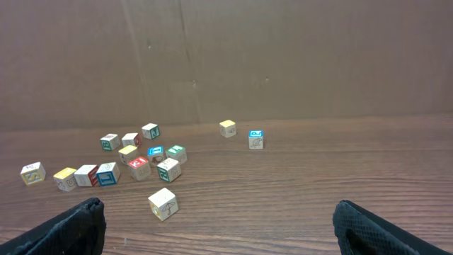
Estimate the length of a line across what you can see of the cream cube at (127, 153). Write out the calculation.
True size ≈ 4.4 cm
Edge pixels: (120, 159), (136, 147)
Size in pixels = √((136 - 120)² + (159 - 147)²) = 20 px
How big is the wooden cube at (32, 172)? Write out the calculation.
True size ≈ 4.1 cm
Edge pixels: (30, 164), (36, 183)
Size in pixels = √((36 - 30)² + (183 - 164)²) = 20 px
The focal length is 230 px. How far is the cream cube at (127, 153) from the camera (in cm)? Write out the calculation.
Distance = focal length · true size / size in pixels = 230 · 4.4 / 20 = 50.6 cm
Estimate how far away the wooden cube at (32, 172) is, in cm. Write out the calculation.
Distance = focal length · true size / size in pixels = 230 · 4.1 / 20 = 47.1 cm
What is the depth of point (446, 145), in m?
0.43
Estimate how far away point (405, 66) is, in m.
0.53
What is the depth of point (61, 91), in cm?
69.8
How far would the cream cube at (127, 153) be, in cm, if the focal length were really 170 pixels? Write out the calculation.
Distance = focal length · true size / size in pixels = 170 · 4.4 / 20 = 37.4 cm
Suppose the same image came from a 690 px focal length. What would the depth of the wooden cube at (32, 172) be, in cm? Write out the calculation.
Distance = focal length · true size / size in pixels = 690 · 4.1 / 20 = 141.4 cm
